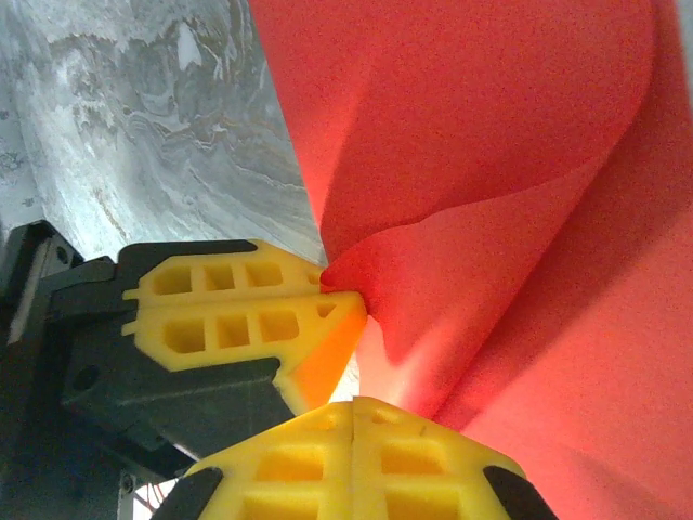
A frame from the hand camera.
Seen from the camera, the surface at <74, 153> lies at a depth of thirty-seven centimetres.
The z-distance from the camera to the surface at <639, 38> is seven centimetres.
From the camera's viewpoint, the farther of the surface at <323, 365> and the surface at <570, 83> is the surface at <323, 365>.
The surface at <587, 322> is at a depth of nine centimetres.
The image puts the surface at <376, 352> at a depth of thirteen centimetres.
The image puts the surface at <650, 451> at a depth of eight centimetres.
